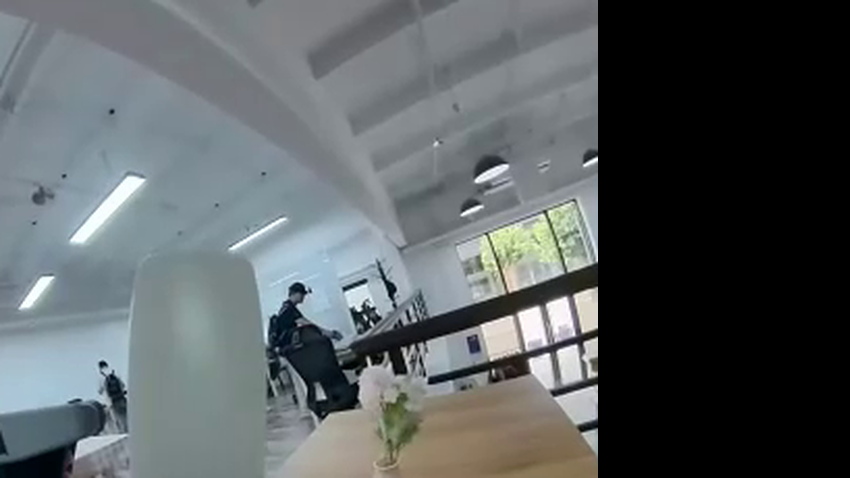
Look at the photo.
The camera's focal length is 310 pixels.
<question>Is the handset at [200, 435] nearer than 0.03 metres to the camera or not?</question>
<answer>no</answer>
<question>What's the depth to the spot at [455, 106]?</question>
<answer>roughly 4.92 metres</answer>
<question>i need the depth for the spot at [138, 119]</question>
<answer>roughly 3.03 metres</answer>
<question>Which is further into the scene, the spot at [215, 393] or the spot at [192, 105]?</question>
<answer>the spot at [192, 105]</answer>
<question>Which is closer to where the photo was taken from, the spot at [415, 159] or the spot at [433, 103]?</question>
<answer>the spot at [433, 103]</answer>
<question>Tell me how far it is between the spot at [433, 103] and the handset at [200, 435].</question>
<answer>roughly 5.46 metres</answer>
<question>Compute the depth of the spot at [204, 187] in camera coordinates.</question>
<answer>roughly 4.84 metres</answer>
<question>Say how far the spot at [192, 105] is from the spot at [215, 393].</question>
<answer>roughly 3.69 metres</answer>
